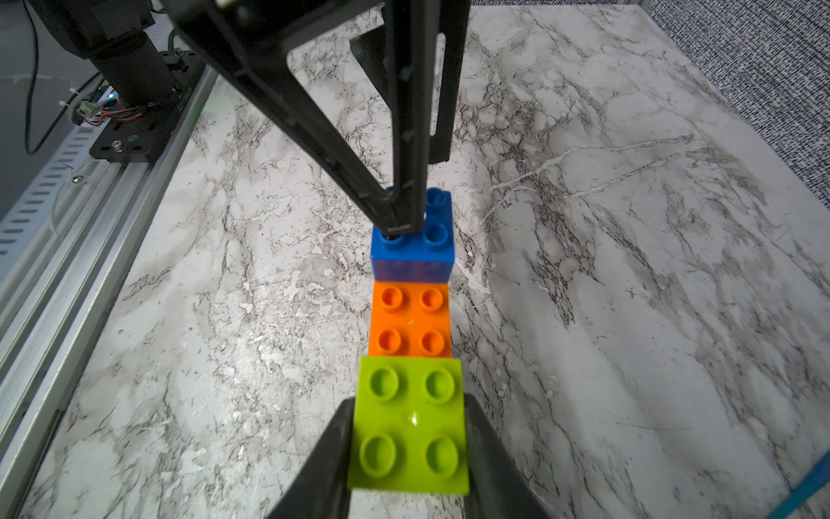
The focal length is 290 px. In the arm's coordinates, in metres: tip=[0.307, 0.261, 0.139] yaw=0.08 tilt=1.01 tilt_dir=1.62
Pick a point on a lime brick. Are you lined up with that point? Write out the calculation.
Lime brick: pixel (409, 431)
Where the gripper would land, going straight down: (406, 417)
Gap right in the image ≈ 0.000 m
Gap up in the image ≈ -0.004 m
Image right, in the arm's axes = (cos(yaw), sin(yaw)) = (cos(0.08), sin(0.08)) = (0.997, 0.080)
Image up, in the arm's axes = (-sin(yaw), cos(yaw)) = (-0.080, 0.997)
Move = gap right · image right + gap up · image up = 0.000 · (0.997, 0.080) + (-0.004) · (-0.080, 0.997) = (0.000, -0.004) m
Goal = tip + move = (0.307, 0.261) + (0.000, -0.004) = (0.307, 0.257) m
Length of the move = √(0.000² + (-0.004)²) = 0.004 m
Lined up (within 0.02 m)? 0.004 < 0.02, so yes
